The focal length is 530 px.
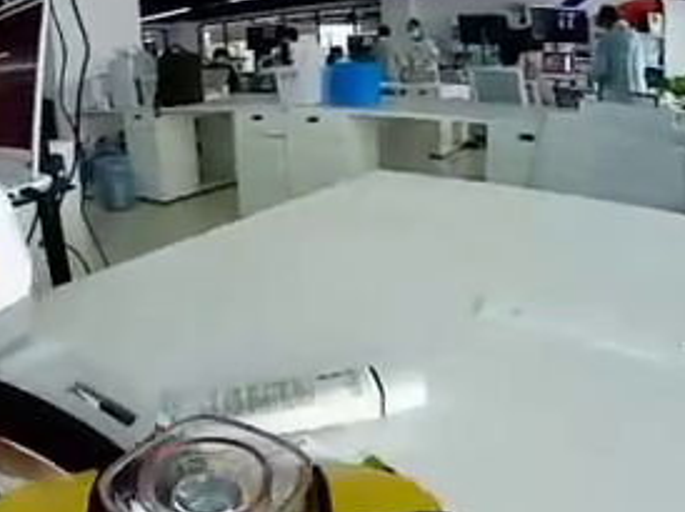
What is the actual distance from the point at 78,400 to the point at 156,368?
29.1 centimetres

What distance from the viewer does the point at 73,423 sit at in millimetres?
144

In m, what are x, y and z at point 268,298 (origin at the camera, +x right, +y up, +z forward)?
(-0.080, -0.046, 0.571)

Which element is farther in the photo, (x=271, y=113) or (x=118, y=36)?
(x=118, y=36)

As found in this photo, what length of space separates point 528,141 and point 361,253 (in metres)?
1.716

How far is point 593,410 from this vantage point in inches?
14.57

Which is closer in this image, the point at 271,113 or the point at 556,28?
the point at 271,113

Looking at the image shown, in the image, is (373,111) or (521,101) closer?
(373,111)

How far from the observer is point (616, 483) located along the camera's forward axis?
11.59 inches

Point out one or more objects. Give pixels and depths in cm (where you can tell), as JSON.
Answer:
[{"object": "long white table", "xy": [666, 393]}, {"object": "tube", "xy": [291, 393], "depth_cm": 36.2}]

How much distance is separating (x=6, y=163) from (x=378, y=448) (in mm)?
571

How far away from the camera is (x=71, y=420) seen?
0.144 m

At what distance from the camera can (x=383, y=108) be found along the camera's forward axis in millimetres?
2697

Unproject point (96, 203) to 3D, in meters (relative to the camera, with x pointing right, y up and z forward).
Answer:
(-1.803, 0.390, 3.575)

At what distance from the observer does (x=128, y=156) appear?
3602 millimetres

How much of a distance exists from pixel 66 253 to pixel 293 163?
2.214m

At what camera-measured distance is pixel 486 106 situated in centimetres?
302.6

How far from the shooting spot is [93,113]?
12.387 ft
